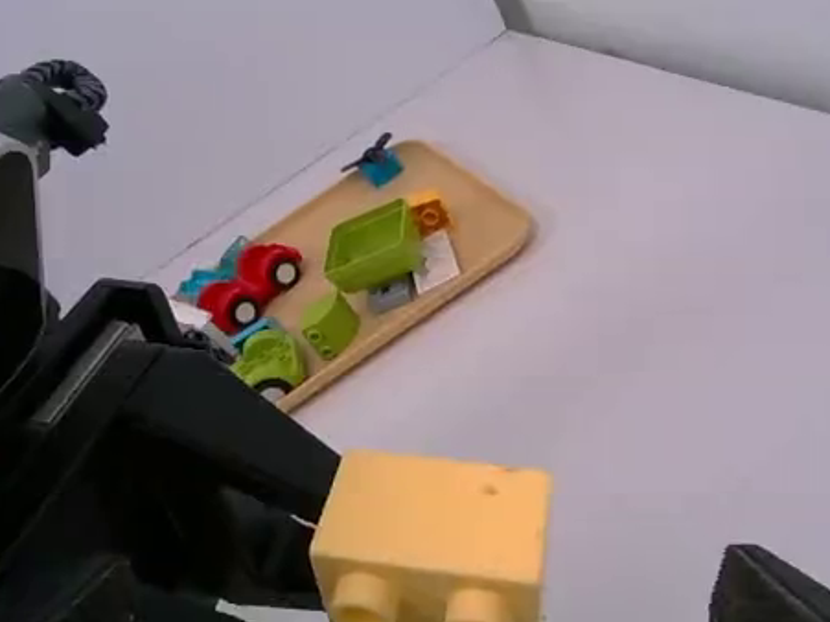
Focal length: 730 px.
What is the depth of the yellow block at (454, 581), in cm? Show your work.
Real size: about 3.2 cm
Edges: (313, 569), (542, 590)
Size in pixels = sqrt((542 - 313)^2 + (590 - 569)^2) = 230 px
Depth = focal length * real size / size in pixels = 730 * 3.2 / 230 = 10.2 cm
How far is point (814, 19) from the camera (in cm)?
45.2
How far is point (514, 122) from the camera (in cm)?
65.4
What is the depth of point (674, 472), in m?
0.322
